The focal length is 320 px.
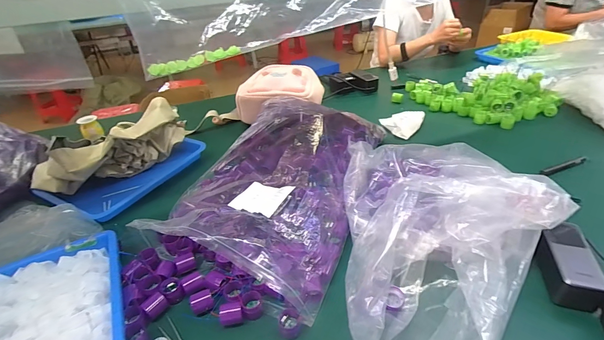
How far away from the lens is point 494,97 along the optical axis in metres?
0.916

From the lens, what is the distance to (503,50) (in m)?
1.276

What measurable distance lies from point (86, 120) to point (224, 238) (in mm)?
716

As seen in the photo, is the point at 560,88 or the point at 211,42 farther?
the point at 560,88

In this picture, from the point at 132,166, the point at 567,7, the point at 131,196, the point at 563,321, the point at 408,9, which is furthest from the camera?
the point at 567,7

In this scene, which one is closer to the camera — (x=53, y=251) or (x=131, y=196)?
(x=53, y=251)

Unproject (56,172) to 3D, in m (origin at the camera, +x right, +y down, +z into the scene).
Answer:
(-0.519, 0.005, 0.673)

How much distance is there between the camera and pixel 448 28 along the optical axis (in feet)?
3.962

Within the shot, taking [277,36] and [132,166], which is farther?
[132,166]

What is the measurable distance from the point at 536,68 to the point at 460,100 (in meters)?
0.367

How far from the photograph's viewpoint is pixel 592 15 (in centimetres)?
162.7

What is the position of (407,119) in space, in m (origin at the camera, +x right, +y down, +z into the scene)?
(0.294, -0.140, 0.886)

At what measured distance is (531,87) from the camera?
3.161ft

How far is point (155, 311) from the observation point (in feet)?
1.522

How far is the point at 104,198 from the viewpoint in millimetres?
707

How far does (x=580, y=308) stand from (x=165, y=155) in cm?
86.8

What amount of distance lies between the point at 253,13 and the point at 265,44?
38 mm

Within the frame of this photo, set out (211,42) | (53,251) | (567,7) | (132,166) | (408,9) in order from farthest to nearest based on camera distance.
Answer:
1. (567,7)
2. (408,9)
3. (132,166)
4. (53,251)
5. (211,42)

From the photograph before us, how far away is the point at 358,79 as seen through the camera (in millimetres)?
1145

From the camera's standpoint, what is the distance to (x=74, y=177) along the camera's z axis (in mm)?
679

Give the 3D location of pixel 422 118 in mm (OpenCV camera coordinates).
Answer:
(337, -145, 892)

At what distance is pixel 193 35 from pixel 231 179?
315mm

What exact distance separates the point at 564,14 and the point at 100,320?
7.982ft
